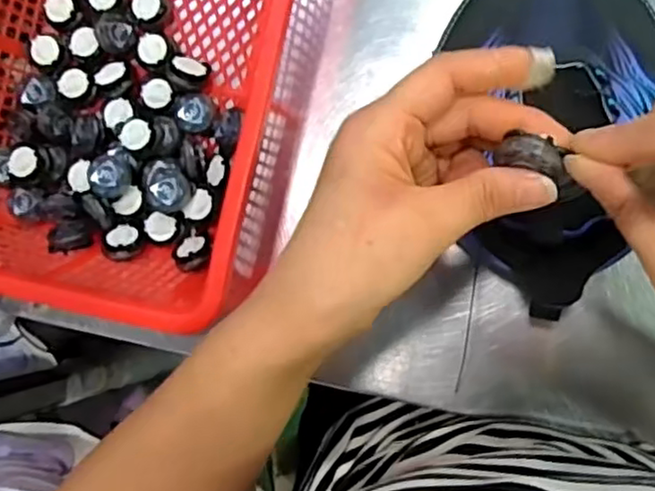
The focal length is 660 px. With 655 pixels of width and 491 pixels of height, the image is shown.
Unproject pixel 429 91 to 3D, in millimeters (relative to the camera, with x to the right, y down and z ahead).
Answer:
(41, -61, 255)

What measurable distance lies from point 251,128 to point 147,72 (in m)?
0.123

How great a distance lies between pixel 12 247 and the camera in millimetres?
443

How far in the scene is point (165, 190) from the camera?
16.77 inches

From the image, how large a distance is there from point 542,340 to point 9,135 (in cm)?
38.1

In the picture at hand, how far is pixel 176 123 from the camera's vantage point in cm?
44.4

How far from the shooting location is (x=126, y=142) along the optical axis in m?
0.435

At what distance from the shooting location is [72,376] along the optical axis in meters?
0.716

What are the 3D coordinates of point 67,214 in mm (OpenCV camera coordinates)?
(-169, -22, 451)

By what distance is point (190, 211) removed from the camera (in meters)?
0.434

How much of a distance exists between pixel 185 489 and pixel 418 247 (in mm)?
153

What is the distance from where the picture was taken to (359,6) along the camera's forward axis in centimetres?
44.1

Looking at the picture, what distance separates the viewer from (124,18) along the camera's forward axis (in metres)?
0.451

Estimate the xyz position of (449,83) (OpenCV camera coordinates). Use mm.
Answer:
(49, -65, 258)

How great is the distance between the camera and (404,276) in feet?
0.835
